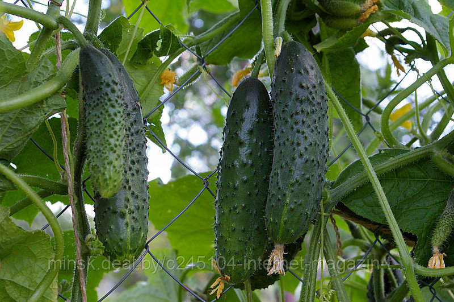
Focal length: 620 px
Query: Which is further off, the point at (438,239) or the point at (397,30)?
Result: point at (397,30)
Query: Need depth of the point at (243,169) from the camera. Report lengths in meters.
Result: 0.336
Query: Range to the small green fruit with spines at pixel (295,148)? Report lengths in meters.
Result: 0.326
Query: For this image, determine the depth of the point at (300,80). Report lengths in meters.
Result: 0.336
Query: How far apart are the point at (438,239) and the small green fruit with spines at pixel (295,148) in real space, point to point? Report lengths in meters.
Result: 0.115
